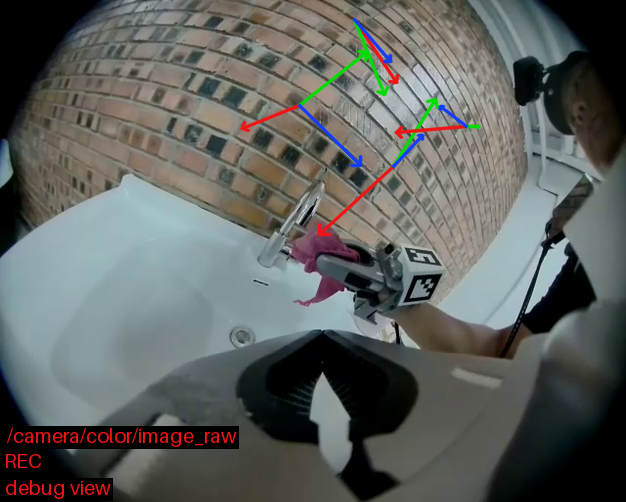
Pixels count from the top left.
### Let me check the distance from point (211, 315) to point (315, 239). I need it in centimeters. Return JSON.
{"value_cm": 26.0}

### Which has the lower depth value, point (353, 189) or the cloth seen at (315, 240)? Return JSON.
{"value": "cloth seen at (315, 240)"}

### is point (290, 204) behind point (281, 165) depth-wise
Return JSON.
{"value": true}

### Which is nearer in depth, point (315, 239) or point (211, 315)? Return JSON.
{"value": "point (315, 239)"}

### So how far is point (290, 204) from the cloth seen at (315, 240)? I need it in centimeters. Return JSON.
{"value_cm": 21.9}

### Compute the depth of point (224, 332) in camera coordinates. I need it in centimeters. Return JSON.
{"value_cm": 24.6}

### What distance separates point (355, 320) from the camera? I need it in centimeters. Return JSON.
{"value_cm": 44.7}

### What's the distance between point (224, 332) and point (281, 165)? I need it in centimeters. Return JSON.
{"value_cm": 39.4}

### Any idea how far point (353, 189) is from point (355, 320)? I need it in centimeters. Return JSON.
{"value_cm": 40.6}

